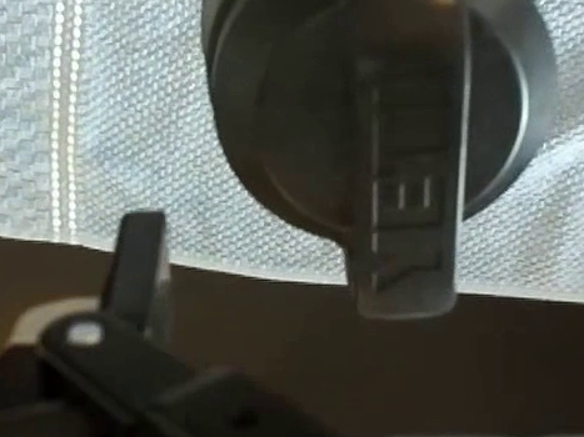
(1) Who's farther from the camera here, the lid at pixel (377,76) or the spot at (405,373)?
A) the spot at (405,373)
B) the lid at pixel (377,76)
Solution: A) the spot at (405,373)
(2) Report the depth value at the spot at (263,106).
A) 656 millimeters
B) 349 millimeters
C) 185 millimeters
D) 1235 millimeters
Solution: C) 185 millimeters
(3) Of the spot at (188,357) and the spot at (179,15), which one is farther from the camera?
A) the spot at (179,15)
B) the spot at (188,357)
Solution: B) the spot at (188,357)
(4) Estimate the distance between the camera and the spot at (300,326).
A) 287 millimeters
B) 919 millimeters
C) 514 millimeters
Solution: C) 514 millimeters
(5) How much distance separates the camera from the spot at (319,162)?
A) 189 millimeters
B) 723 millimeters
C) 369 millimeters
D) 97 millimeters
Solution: A) 189 millimeters
